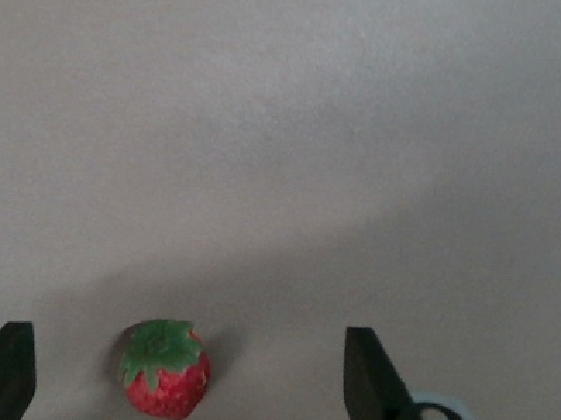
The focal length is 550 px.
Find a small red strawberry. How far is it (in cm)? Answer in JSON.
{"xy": [165, 365], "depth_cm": 18.1}
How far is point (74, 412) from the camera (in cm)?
19.4
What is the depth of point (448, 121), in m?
0.24
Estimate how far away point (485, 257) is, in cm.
23.4
